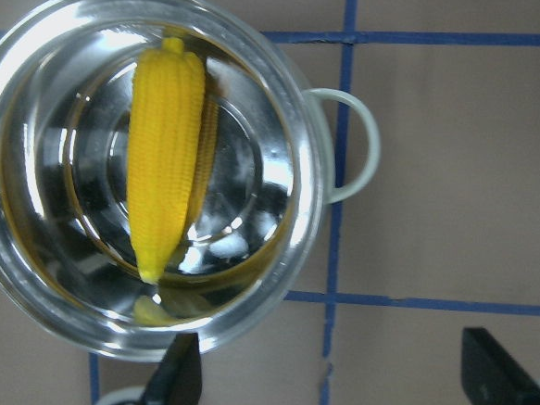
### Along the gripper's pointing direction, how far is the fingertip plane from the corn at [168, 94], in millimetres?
148

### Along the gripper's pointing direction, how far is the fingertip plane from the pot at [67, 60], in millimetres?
143

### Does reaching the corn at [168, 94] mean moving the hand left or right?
left

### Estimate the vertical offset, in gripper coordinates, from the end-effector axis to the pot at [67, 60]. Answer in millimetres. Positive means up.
128

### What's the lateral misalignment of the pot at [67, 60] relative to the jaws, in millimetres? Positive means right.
-169

